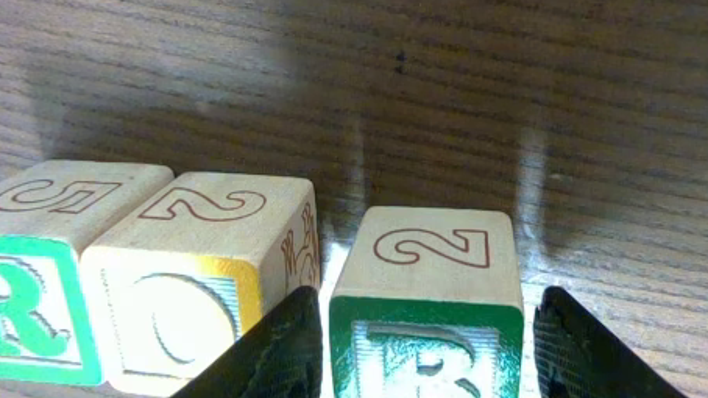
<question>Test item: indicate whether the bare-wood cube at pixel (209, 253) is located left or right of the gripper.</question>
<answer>left</answer>
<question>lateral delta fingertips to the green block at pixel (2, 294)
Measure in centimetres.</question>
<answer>left: 7.0</answer>
